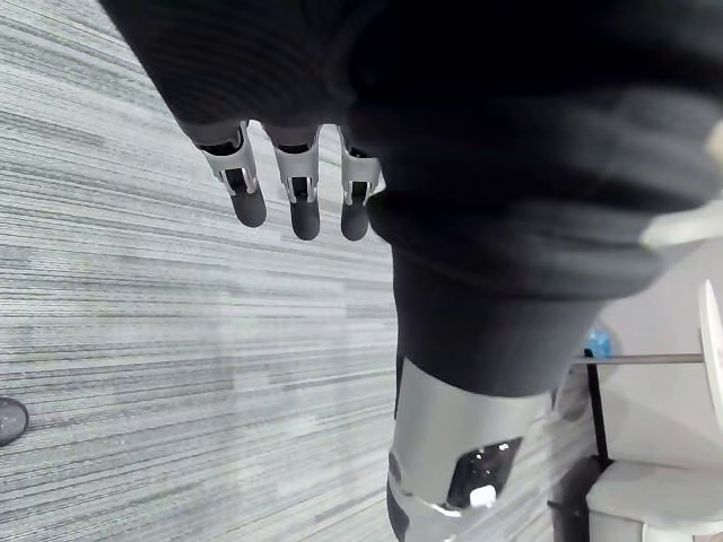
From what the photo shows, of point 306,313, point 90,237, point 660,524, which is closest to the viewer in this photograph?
point 90,237

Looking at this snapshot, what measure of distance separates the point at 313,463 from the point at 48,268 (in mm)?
575

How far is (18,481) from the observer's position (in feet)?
1.440

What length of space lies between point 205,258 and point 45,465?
36.4cm

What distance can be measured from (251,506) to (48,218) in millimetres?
575

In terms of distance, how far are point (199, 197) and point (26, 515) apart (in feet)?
1.704

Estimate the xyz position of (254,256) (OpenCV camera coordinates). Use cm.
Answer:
(-22.9, -5.0, 67.8)

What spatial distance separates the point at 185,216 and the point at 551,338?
2.158 feet

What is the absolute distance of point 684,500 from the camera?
1.198 meters

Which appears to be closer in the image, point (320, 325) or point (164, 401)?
point (164, 401)

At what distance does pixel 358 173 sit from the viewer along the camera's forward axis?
130 millimetres

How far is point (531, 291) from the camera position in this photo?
2.46 inches

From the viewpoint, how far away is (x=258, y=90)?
0.073m

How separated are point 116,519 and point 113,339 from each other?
0.871 ft

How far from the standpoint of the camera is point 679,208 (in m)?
0.059

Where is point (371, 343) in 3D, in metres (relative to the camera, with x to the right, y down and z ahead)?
(0.003, 0.158, 0.865)

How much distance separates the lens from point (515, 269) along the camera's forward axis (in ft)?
0.198

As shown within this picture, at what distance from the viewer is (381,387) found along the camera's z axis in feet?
2.864

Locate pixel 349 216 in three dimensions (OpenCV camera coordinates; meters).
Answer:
(-0.010, -0.032, 0.165)

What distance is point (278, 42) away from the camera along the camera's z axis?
0.060 m

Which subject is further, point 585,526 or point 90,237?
point 585,526

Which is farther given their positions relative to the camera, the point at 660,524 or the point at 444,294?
the point at 660,524

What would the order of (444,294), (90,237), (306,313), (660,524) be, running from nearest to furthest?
(444,294) < (90,237) < (306,313) < (660,524)
